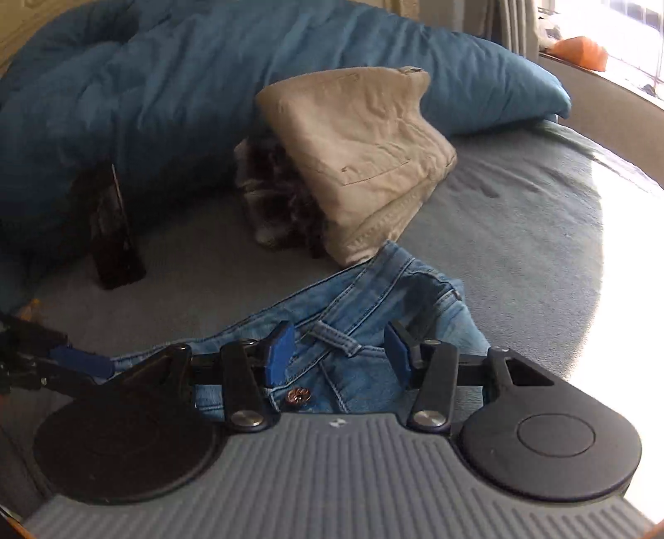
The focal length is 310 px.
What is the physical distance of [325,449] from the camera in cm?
5.0

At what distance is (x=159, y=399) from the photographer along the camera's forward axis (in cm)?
5.7

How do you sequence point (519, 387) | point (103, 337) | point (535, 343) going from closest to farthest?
1. point (519, 387)
2. point (535, 343)
3. point (103, 337)

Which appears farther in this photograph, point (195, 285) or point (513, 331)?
point (195, 285)

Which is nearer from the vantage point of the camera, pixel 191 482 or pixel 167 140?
pixel 191 482

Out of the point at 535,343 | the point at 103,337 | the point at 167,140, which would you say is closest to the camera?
the point at 535,343

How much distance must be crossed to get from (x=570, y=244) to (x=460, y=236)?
148 millimetres

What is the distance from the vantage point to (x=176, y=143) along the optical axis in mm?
332

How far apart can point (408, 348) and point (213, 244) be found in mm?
309

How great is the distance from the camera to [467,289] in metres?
0.275

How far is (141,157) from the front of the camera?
0.323 meters

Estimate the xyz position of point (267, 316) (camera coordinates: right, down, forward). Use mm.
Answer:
(-63, 49, 267)

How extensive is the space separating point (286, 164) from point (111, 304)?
0.886ft

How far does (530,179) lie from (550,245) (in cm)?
15.2

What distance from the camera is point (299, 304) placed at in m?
0.273

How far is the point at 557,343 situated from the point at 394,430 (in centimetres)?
25.1

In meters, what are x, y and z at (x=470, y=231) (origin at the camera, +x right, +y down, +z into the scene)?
(0.151, -0.034, 0.332)

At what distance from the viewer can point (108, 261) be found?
1.048 ft

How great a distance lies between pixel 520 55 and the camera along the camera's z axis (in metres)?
0.935

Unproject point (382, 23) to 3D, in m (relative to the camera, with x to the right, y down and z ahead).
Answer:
(0.080, -0.438, 0.442)

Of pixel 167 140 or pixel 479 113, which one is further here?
pixel 479 113

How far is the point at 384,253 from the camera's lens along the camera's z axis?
281 mm

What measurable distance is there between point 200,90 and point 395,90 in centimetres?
24.8
